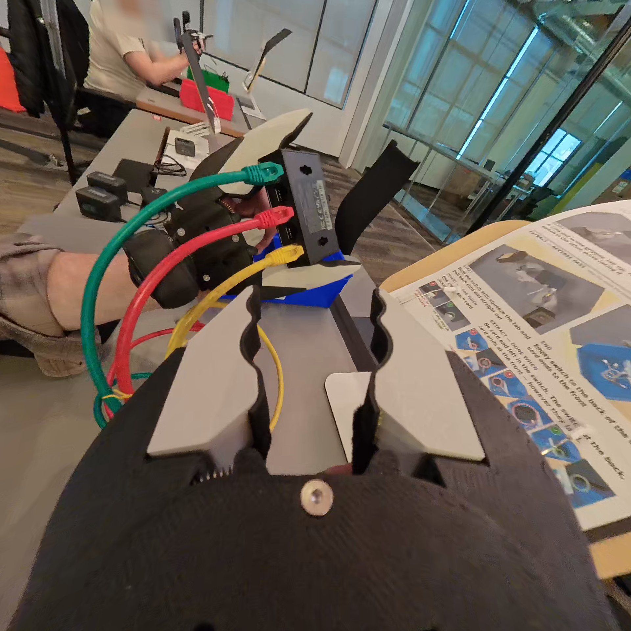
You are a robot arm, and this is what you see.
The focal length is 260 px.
Query: the surface at (x=365, y=291) or the surface at (x=57, y=355) nearer to camera
Tell me briefly.
Result: Going with the surface at (x=57, y=355).
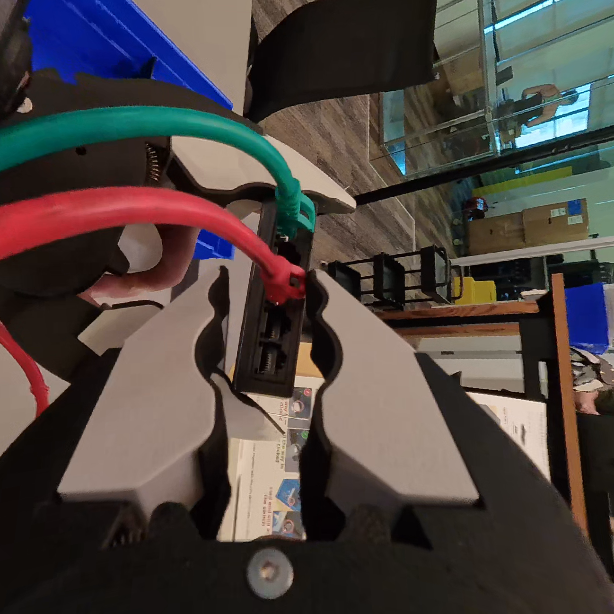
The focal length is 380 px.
Query: the surface at (x=168, y=29) or the surface at (x=287, y=353) nearer to camera
Tell me briefly.
Result: Going with the surface at (x=287, y=353).
